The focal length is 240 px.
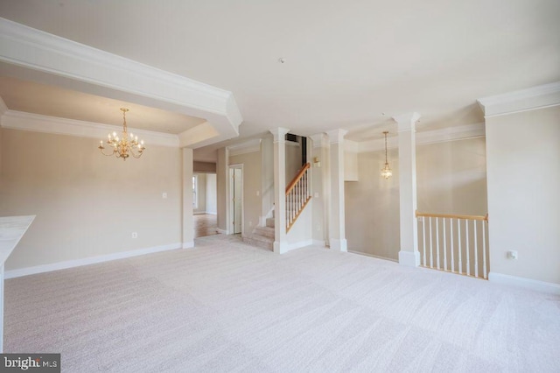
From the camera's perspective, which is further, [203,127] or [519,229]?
[203,127]

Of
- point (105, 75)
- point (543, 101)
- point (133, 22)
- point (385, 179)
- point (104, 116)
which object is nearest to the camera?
point (133, 22)

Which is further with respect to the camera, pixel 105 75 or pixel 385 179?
pixel 385 179

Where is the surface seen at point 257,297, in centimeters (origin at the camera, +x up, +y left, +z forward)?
(-138, 28, 306)

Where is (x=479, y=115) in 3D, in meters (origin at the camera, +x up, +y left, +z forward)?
(1.24, -3.46, 4.25)

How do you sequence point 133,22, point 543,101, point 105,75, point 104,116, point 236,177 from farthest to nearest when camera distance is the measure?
point 236,177
point 104,116
point 543,101
point 105,75
point 133,22

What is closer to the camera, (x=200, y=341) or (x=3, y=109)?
(x=200, y=341)

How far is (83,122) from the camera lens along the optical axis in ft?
14.8

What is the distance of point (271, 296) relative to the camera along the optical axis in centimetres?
307

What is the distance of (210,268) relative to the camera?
13.8ft

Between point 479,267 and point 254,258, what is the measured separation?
454 centimetres

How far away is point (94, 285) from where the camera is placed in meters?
3.53

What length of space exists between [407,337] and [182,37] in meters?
3.30

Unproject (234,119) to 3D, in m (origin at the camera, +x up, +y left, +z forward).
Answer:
(1.04, 0.71, 3.78)

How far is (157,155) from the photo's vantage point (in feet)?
18.0

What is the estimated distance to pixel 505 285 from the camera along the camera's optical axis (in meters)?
3.41

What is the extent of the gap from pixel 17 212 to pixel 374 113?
608cm

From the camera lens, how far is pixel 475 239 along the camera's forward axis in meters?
3.68

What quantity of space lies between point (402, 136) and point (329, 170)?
1.93 m

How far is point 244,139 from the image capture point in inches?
258

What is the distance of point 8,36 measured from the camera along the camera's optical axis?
1920 millimetres

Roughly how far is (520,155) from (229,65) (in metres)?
4.01

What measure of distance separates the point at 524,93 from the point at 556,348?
3.05 meters
